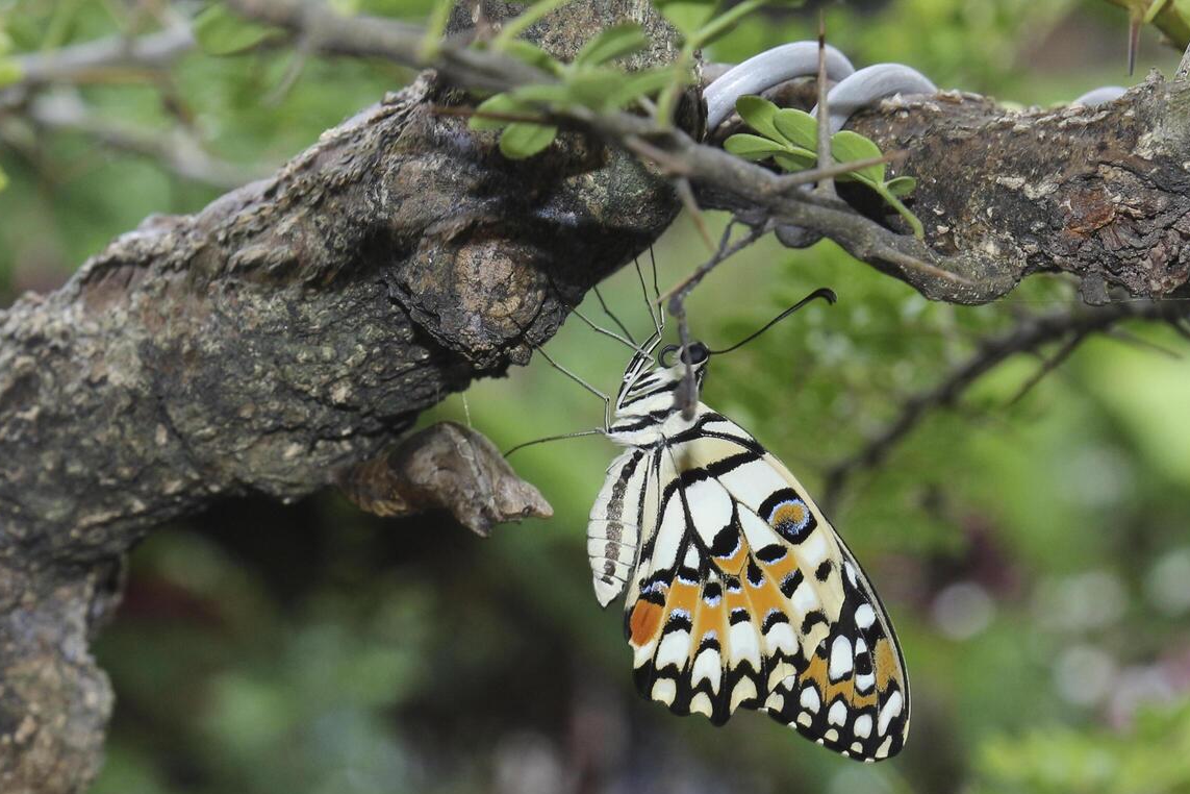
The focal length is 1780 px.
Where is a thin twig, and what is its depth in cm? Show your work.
Position in the image: (977, 368)
Edges: (827, 472), (1173, 303)
Span in the image = sqrt((1173 - 827)^2 + (472 - 303)^2) = 385 px
Real span: about 4.8 cm
Distance from the camera = focal length * real span / span in the image = 1780 * 4.8 / 385 = 22.2 cm
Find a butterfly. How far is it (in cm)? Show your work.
Position in the image: (734, 571)
Edges: (618, 388), (862, 760)
Span in the image = sqrt((862 - 618)^2 + (760 - 388)^2) = 445 px
Real span: about 5.1 cm
Distance from the camera = focal length * real span / span in the image = 1780 * 5.1 / 445 = 20.4 cm
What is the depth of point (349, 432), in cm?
17.5
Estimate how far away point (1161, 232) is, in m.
0.148
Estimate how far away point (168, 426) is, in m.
0.177
